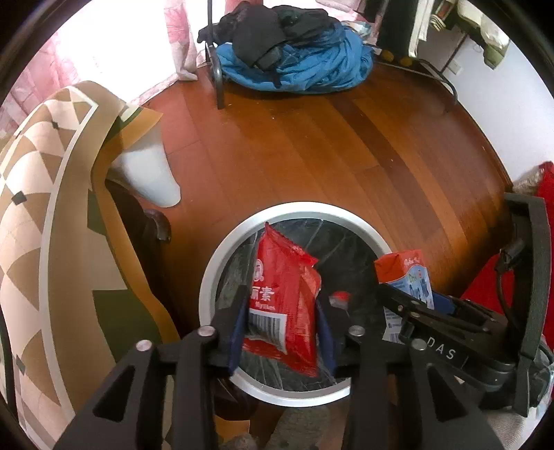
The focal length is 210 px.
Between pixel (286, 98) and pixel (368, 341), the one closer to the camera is pixel (368, 341).
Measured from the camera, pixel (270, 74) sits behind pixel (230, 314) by 16 in.
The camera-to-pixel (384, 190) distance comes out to 23 in.
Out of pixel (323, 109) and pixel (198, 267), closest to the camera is pixel (198, 267).
